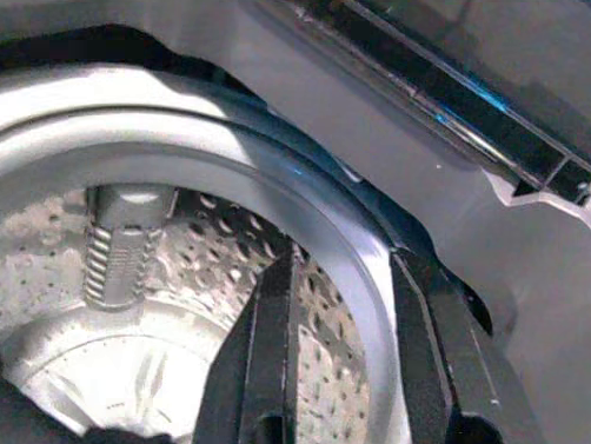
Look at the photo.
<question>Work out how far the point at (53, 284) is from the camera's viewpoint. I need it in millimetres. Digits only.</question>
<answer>535</answer>
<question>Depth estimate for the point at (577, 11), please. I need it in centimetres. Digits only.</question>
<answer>26.0</answer>
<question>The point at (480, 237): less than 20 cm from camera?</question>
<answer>no</answer>
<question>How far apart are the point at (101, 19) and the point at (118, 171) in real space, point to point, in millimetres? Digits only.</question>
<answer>124</answer>
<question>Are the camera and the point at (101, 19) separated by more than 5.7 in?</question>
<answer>yes</answer>
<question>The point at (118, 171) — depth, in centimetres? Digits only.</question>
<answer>41.0</answer>
